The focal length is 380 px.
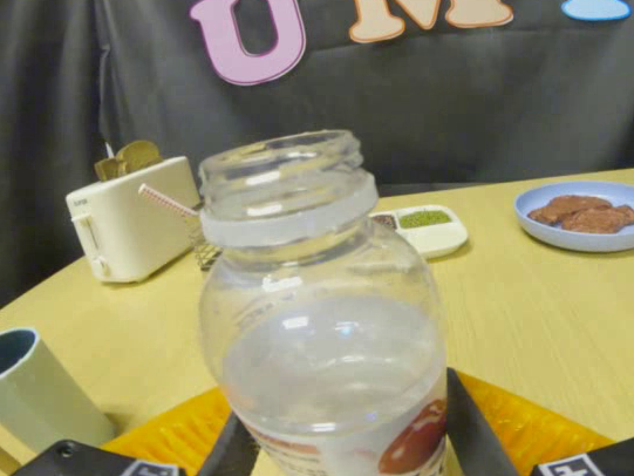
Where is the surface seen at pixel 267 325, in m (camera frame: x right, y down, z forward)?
(-0.011, 0.022, 0.084)

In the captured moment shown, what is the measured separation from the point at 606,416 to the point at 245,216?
8.74 inches

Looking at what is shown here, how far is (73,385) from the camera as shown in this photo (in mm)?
189

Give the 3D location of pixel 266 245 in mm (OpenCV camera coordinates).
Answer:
(-11, 2, 80)

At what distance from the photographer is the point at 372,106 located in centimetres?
74.7

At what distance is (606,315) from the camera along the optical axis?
0.747 feet

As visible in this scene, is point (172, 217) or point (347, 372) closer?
point (347, 372)

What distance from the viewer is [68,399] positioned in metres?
0.176

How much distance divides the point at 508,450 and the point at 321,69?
0.826 metres

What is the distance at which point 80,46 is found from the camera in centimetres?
84.8

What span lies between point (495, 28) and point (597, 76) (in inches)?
9.14

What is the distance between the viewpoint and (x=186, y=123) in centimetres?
93.5

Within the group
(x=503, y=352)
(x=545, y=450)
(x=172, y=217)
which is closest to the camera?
(x=545, y=450)

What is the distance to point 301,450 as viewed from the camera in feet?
0.286

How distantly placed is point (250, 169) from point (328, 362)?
51mm

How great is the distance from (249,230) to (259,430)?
0.062 m

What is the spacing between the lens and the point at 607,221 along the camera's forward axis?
1.115 ft

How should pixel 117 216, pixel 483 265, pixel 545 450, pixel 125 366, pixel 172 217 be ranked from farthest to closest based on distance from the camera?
pixel 172 217
pixel 117 216
pixel 483 265
pixel 125 366
pixel 545 450

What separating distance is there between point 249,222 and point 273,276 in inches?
0.60

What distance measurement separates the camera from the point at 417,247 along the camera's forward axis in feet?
1.355

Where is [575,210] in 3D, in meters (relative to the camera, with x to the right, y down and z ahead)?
(0.312, -0.038, 0.389)

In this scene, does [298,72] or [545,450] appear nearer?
[545,450]

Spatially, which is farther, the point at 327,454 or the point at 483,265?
the point at 483,265
